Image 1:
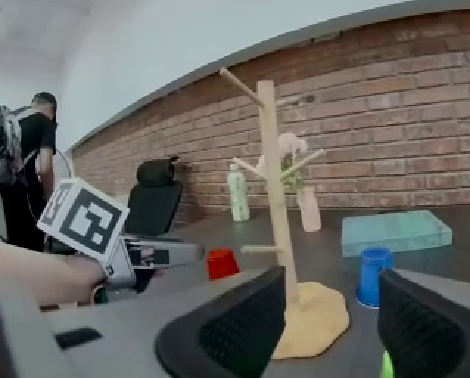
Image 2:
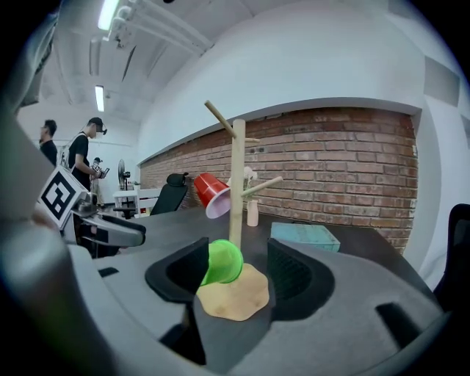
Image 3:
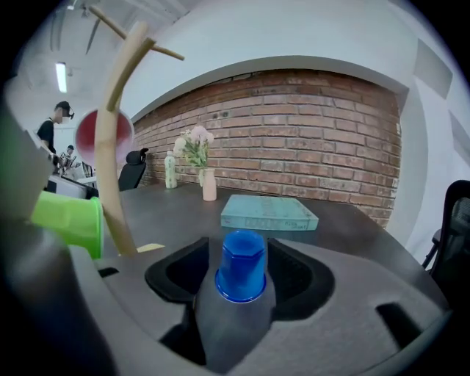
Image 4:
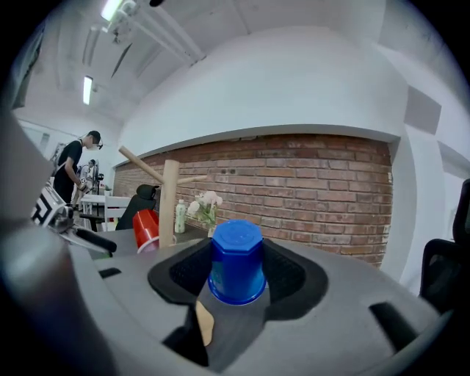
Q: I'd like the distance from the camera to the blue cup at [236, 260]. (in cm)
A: 9.2 centimeters
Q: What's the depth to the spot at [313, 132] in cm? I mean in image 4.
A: 51.0 centimeters
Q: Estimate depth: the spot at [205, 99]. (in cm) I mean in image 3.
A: 62.5 centimeters
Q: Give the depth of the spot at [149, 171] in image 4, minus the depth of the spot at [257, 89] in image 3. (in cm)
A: -37.6 centimeters
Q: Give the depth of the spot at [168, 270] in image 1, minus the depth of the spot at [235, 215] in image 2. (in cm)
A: 40.0 centimeters
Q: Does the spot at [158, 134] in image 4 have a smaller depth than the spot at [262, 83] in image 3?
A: No
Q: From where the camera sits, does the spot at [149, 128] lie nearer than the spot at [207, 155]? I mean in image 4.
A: No
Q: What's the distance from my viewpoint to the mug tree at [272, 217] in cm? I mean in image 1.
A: 28.9 centimeters
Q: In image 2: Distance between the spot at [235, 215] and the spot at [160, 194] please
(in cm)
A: 139.0 centimeters
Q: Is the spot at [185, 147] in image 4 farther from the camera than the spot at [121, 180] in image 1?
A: No
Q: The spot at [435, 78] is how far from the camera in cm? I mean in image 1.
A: 44.8 centimeters
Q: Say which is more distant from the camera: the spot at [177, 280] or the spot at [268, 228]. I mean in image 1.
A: The spot at [268, 228]
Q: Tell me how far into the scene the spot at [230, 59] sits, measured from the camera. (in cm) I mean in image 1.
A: 91.4 centimeters
